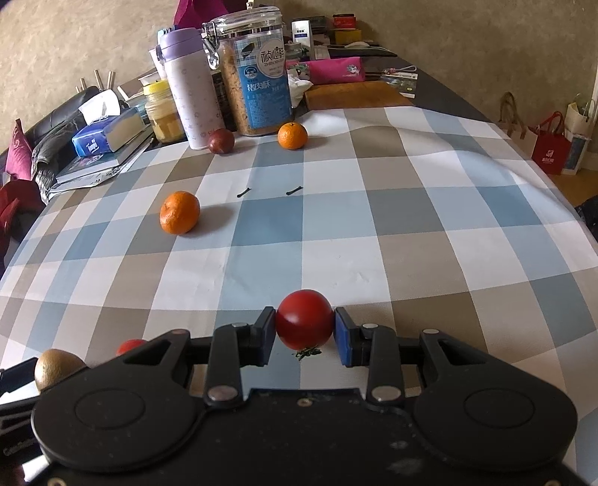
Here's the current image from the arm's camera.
### How far does pixel <372, 308> lie from the point of view of this shot, in centimeters?
18.5 centimeters

### How far does pixel <116, 78> lie from the point of view of this shot, in centimeters?
116.7 centimeters

### How far does pixel <407, 52> lie from the point of view of this shot, in centimeters?
112.9 centimeters

### How far does pixel <340, 181> lie from the point of view of this shot, in centimeters?
28.5 centimeters

### How far does pixel <288, 20> lie from the point of view of this shot, in centimeters?
104.0 centimeters

### How far does pixel <415, 56> lie from the point of view of this shot, in centimeters?
113.9 centimeters

### I need the actual distance from pixel <288, 20> to pixel <340, 181>, not the on-screen one. Report lengths in centimeters.
129.1 centimeters

### Can you tell how far pixel <449, 108> is from the camera, in centimeters?
41.5 centimeters

